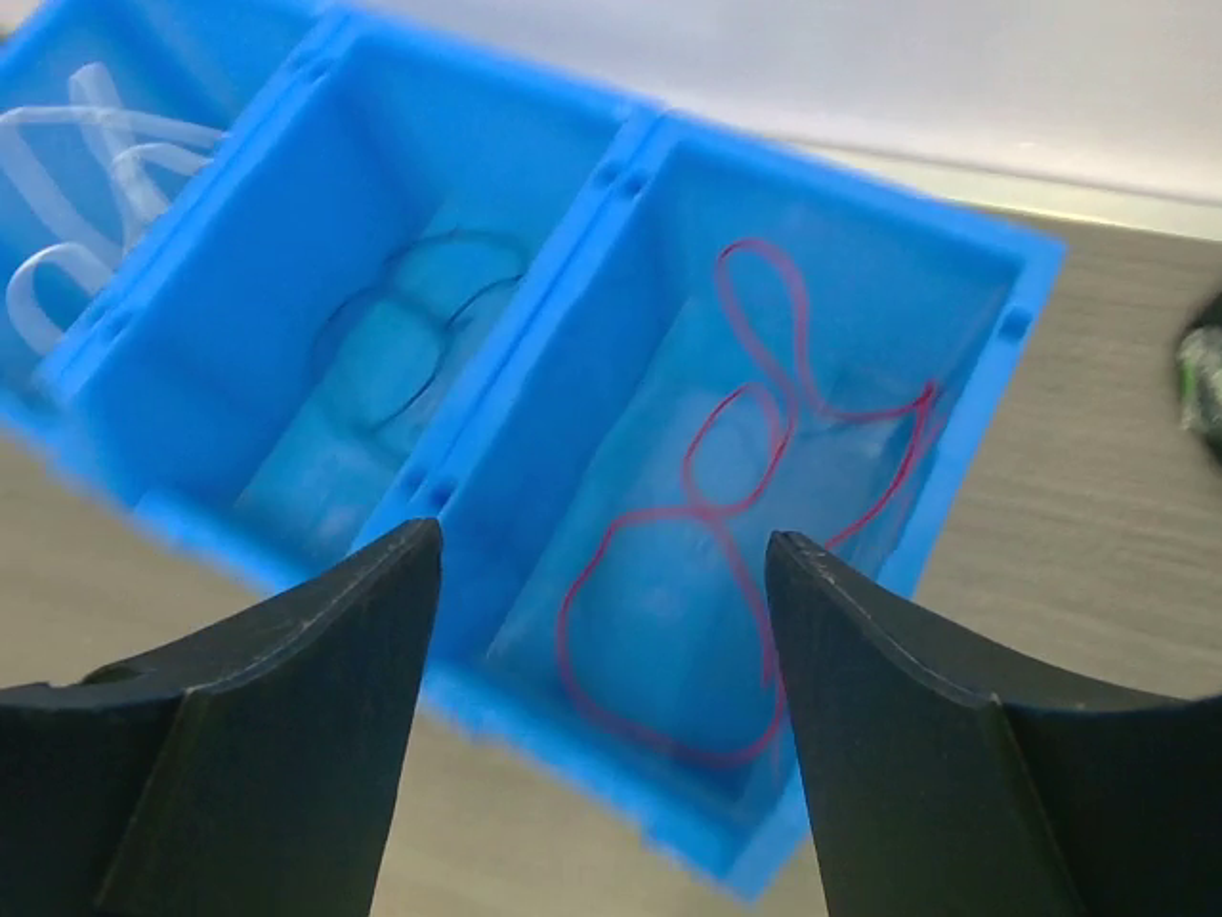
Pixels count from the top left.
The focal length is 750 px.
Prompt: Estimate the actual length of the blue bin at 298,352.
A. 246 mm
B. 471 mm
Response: A. 246 mm

